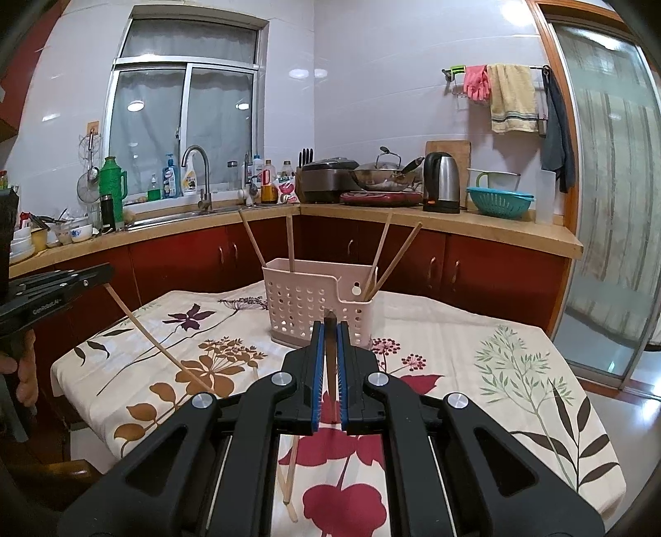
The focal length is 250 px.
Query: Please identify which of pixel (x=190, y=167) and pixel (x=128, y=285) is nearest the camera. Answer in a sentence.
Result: Between pixel (x=190, y=167) and pixel (x=128, y=285), the one more in the foreground is pixel (x=128, y=285).
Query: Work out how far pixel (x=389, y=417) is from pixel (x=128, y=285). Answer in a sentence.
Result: The actual distance between pixel (x=389, y=417) and pixel (x=128, y=285) is close to 1.013m.
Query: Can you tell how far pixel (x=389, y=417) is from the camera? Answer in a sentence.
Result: The estimated depth of pixel (x=389, y=417) from the camera is 0.060m.
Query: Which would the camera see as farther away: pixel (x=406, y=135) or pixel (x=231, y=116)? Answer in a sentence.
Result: Of pixel (x=406, y=135) and pixel (x=231, y=116), the one sitting further away is pixel (x=231, y=116).
